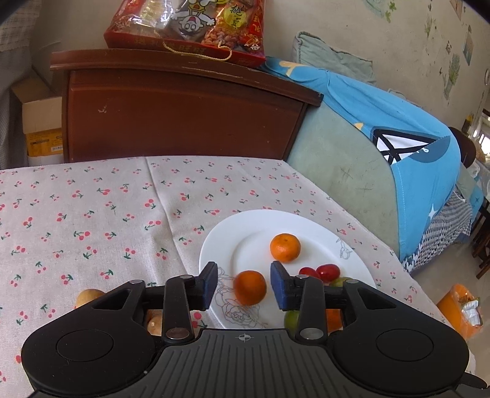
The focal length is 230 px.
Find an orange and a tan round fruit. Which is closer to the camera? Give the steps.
Orange: at (284, 245), depth ≈ 23.0 cm
Tan round fruit: at (87, 294), depth ≈ 12.7 cm
Depths: 12.7 < 23.0
Answer: tan round fruit
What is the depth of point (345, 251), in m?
0.273
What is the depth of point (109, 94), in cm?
26.0
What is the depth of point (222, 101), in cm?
34.8
